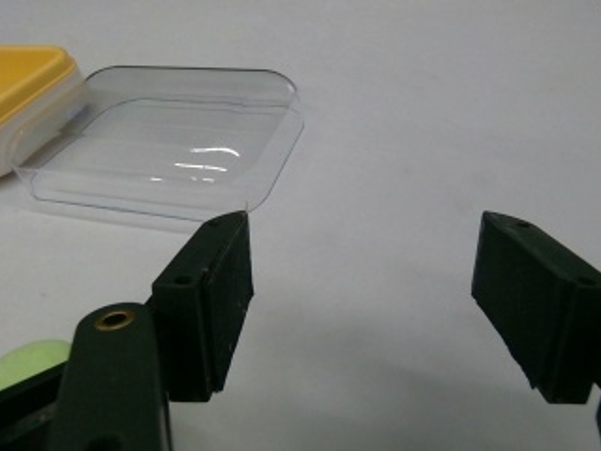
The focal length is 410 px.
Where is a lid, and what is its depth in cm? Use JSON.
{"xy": [166, 141], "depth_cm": 22.3}
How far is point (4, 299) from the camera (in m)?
0.158
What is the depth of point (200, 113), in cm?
24.0
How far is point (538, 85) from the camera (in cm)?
23.4
